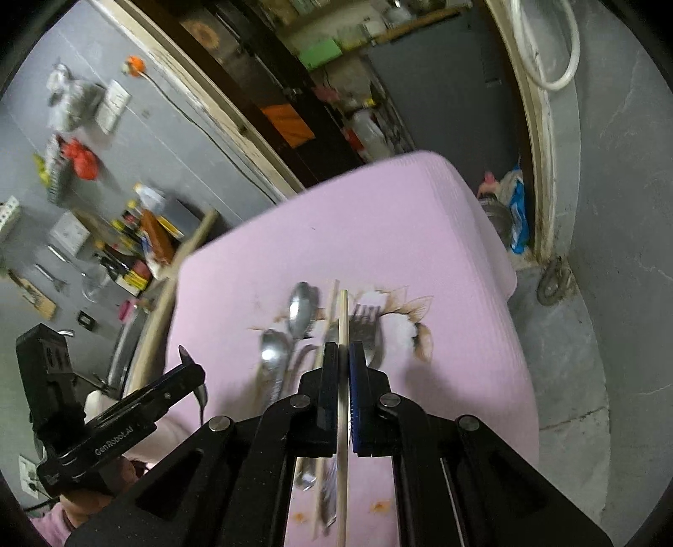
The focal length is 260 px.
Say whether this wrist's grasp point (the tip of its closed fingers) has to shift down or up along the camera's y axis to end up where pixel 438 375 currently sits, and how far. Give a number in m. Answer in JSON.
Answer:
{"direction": "down", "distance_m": 0.025}

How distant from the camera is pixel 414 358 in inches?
6.84

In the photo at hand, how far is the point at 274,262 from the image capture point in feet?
1.100

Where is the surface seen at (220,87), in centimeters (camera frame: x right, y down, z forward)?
(-29.8, -49.9, 46.2)

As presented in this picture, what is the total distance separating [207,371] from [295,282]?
17.3 cm

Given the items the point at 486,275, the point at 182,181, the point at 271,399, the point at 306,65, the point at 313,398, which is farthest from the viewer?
the point at 306,65

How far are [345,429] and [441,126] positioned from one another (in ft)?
3.293

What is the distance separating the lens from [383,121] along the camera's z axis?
129.8 centimetres

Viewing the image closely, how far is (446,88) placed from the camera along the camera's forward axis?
2.118ft

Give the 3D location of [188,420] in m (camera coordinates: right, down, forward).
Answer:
(-0.201, 0.183, 0.269)

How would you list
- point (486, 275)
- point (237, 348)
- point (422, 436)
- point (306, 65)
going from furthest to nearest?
point (306, 65), point (237, 348), point (486, 275), point (422, 436)

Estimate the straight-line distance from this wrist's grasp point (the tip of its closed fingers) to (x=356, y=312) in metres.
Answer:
0.100

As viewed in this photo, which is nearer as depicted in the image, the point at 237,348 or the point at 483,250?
the point at 483,250

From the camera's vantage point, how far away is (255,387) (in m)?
0.243

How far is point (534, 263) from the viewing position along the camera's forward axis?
2.658ft

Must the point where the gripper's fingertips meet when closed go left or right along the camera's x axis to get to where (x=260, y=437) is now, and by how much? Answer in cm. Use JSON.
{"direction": "left", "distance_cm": 2.3}

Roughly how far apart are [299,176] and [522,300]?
887 mm

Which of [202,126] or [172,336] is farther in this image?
[202,126]

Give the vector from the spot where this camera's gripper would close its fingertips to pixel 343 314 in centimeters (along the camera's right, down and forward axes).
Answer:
(0.2, -2.0, 1.3)

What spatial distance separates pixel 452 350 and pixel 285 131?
55.47 inches

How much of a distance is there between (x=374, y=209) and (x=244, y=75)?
1.314m

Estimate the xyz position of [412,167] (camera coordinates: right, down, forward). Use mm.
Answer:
(90, -141, 280)

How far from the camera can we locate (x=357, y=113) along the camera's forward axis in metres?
1.343

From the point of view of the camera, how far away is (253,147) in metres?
0.566

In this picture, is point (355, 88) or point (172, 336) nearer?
point (172, 336)

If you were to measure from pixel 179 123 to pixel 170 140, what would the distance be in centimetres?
6.6

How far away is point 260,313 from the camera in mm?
304
